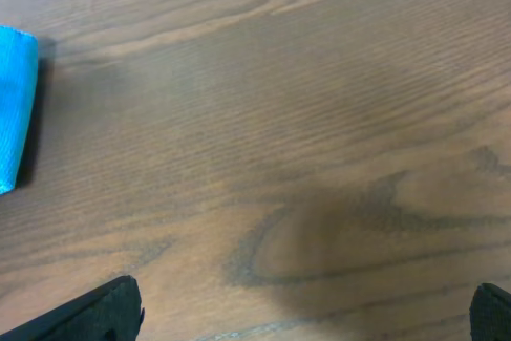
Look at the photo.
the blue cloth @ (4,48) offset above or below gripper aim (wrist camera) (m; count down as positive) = -0.056
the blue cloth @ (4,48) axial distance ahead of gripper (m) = 0.228
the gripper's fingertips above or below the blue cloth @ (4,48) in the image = below
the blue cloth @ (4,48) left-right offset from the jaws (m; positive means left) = 0.250
